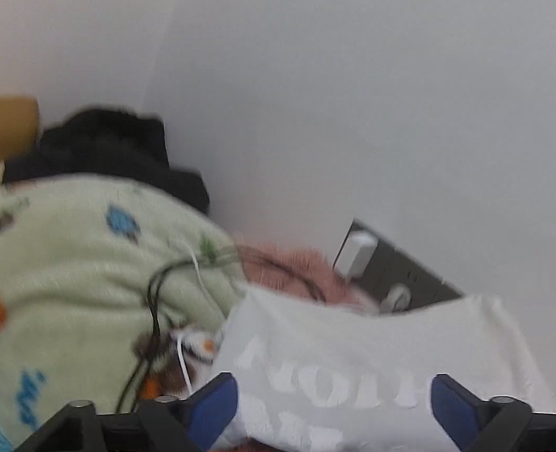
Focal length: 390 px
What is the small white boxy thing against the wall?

It looks like a plug or adapter in a dark power strip or outlet panel.

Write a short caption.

A gripper reaches toward rumpled fabrics and loose cables beside a plain pale wall.

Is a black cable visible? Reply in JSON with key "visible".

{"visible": true}

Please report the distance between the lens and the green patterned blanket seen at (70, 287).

0.337 meters

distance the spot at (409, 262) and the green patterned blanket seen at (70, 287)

0.430 meters

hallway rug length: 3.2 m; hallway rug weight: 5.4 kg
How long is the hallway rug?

The hallway rug is 3.2 m long.

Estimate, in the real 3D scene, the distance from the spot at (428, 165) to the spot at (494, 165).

0.097 meters

